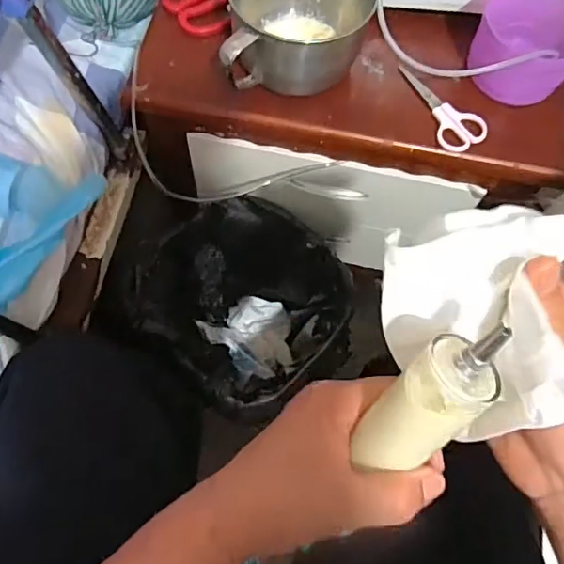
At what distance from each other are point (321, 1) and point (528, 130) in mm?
258

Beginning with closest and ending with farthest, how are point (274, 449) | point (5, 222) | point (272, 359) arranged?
point (274, 449) < point (5, 222) < point (272, 359)

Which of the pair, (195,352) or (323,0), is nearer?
(323,0)

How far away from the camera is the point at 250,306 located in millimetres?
939

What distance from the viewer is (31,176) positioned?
1.848 ft

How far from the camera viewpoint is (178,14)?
1.938ft

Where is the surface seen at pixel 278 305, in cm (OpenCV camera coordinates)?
(-0.6, 3.5, 94.2)

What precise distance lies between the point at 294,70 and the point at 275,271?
34.0cm

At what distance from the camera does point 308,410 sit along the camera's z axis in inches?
12.44

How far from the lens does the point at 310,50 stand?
0.519 meters

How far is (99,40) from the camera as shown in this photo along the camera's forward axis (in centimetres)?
65.5

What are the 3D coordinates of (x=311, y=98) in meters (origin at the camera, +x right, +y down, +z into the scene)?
(0.031, -0.194, 0.573)

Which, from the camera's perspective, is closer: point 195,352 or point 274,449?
point 274,449

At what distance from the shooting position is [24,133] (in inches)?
22.88

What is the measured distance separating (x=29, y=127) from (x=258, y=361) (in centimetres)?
47.8

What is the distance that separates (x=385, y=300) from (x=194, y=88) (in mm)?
375

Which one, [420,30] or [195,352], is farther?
[195,352]

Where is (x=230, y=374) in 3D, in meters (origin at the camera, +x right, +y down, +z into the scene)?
(-0.062, 0.109, 0.694)

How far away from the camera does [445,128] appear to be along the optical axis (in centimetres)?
55.4

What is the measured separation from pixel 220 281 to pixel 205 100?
34.6 centimetres

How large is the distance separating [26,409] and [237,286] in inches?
15.56

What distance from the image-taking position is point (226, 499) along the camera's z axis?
12.18 inches

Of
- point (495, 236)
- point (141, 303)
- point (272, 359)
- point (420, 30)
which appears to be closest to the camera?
point (495, 236)
